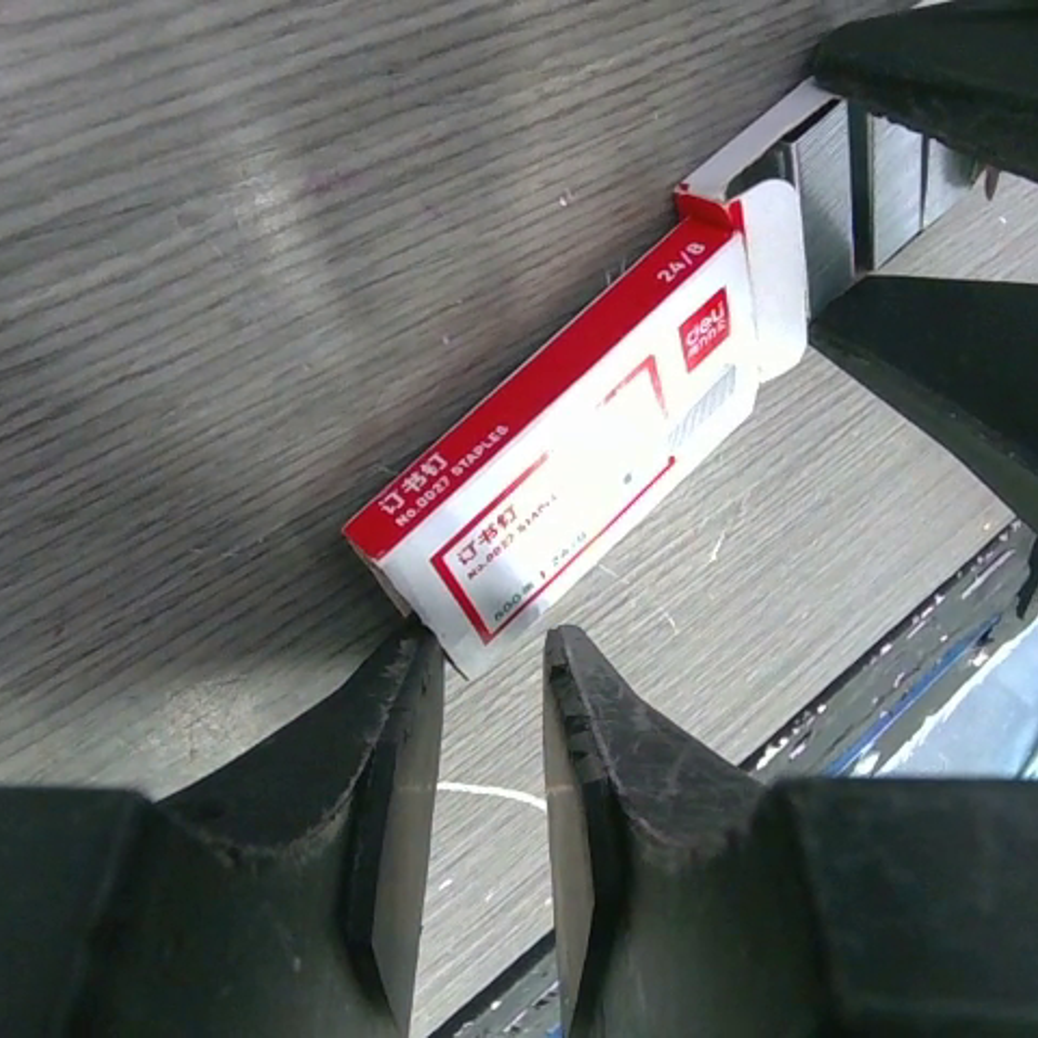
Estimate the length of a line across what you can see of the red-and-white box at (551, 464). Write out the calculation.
True span ≈ 8.3 cm
Opposite edges: (410, 608), (799, 214)
Span in the image = √((799 - 410)² + (608 - 214)²) = 554 px
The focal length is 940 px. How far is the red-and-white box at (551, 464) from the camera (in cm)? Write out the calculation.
Distance = focal length · true span / span in the image = 940 · 8.3 / 554 = 14.1 cm
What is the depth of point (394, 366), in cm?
11.8
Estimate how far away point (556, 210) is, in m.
0.122
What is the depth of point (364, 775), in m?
0.083
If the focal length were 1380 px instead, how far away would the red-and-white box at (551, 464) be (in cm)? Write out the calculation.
Distance = focal length · true span / span in the image = 1380 · 8.3 / 554 = 20.7 cm
